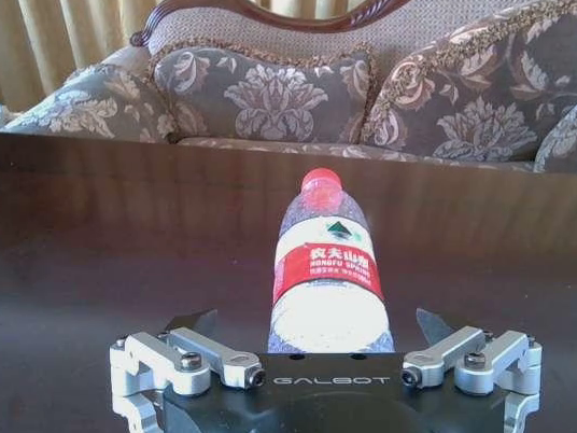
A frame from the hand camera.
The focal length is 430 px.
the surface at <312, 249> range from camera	239 millimeters
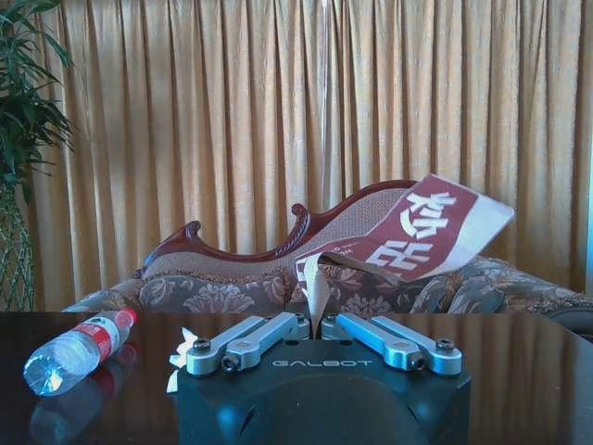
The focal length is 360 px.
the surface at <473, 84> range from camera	2291 millimeters
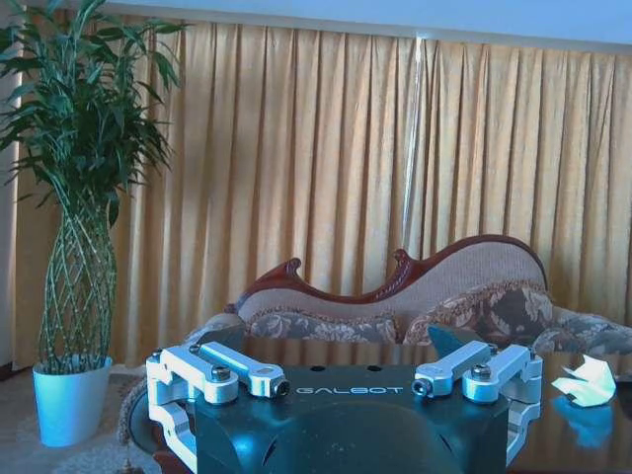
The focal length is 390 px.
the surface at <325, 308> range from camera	1959 millimeters
